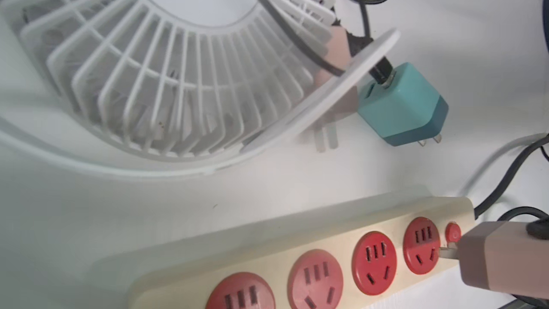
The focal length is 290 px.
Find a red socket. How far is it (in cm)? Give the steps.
Pixel: (421, 244)
Edge pixels: (421, 217), (421, 274)
Size in the image = 274 − 217 = 57 px
True size ≈ 3.7 cm
Depth = focal length × true size ÷ size in the image = 290 × 3.7 ÷ 57 = 18.8 cm
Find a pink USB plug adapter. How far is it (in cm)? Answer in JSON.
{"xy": [516, 267], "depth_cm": 13.8}
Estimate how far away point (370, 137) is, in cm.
22.0
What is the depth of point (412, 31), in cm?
24.3
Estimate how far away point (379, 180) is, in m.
0.22
